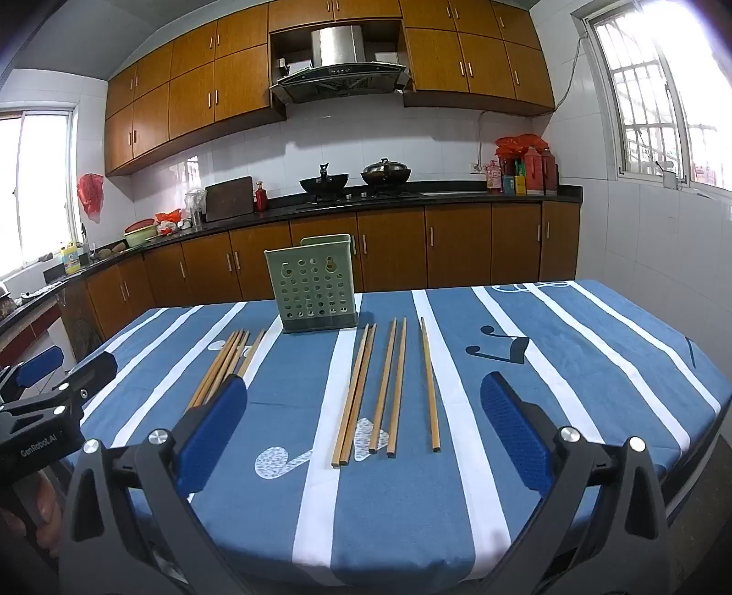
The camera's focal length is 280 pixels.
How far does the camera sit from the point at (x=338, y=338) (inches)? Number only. 17.0
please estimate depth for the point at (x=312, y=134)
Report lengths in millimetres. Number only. 1799
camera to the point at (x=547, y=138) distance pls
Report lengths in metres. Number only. 1.621
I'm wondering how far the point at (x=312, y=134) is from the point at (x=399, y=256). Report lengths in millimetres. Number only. 1148
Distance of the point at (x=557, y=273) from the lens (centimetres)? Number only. 163.4
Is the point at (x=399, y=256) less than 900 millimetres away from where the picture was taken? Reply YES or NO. NO
